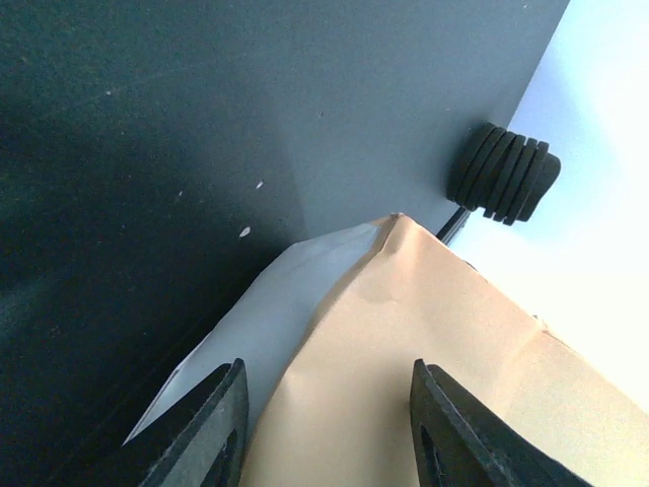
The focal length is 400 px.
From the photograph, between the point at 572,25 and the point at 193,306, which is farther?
the point at 572,25

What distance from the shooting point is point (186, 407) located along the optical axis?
0.07m

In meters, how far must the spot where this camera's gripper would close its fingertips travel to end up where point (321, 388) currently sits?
0.009

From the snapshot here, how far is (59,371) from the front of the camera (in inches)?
3.76

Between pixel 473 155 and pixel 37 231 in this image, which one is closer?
pixel 37 231

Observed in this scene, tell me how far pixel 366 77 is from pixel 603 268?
64.0 centimetres

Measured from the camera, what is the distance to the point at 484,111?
1.173ft

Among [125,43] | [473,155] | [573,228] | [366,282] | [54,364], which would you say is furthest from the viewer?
[573,228]

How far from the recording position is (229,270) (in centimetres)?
13.7

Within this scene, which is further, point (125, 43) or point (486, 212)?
point (486, 212)

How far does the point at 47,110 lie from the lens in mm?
64

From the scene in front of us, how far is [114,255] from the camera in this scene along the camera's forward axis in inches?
3.59

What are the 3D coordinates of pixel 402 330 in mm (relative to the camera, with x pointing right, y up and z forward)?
(22, -25, 117)

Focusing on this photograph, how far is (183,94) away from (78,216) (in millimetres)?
33

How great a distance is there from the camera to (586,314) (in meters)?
0.69

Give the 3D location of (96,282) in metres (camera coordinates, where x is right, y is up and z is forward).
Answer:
(-0.053, -0.008, 0.091)

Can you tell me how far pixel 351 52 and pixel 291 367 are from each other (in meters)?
0.10

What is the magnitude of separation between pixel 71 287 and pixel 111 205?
20mm

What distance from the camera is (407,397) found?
0.11m

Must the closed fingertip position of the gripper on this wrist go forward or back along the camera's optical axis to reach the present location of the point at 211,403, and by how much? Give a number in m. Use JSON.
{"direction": "back", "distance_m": 0.024}

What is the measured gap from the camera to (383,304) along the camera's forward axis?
0.12 meters

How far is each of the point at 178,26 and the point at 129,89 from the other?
15 millimetres

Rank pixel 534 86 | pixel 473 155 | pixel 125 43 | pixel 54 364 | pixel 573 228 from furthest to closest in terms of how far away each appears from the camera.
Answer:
pixel 573 228 > pixel 534 86 > pixel 473 155 > pixel 54 364 > pixel 125 43

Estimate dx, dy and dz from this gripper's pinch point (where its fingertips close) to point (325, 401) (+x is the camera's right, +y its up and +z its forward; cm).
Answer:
(-0.1, -0.7, 0.7)

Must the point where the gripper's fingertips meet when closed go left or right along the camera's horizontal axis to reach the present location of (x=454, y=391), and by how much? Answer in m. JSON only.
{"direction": "right", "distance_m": 0.024}

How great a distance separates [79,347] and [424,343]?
92 millimetres

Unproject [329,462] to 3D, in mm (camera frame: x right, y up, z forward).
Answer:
(1, -52, 96)
